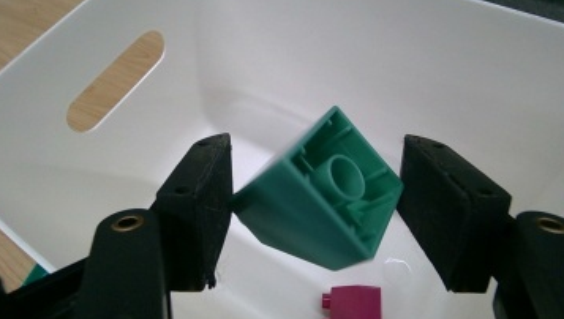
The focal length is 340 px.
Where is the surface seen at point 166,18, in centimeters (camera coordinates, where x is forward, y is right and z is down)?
(22.6, -7.6, -9.4)

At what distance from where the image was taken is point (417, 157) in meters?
0.091

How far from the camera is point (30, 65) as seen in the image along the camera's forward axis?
6.71 inches

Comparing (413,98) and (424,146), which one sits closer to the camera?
(424,146)

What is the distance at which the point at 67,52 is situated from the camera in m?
0.183

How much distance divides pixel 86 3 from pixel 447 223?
0.657ft

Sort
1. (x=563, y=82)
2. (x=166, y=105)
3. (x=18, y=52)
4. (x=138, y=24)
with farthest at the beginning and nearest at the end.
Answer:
(x=18, y=52) > (x=166, y=105) > (x=138, y=24) > (x=563, y=82)

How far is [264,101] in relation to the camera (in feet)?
0.999

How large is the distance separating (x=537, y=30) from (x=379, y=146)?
137 mm

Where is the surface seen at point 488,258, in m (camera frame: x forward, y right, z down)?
(0.074, 0.045, 0.021)

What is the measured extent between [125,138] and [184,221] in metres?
0.192

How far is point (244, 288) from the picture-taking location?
0.792ft

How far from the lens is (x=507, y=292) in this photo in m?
0.068

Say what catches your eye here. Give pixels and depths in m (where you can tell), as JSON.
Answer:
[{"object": "green plastic block", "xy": [321, 190]}, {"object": "small purple block", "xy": [353, 308], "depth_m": 0.212}]

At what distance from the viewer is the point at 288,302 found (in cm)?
23.6

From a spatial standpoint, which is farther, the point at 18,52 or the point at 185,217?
the point at 18,52

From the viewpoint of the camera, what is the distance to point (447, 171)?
79mm

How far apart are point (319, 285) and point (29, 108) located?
20.3 cm
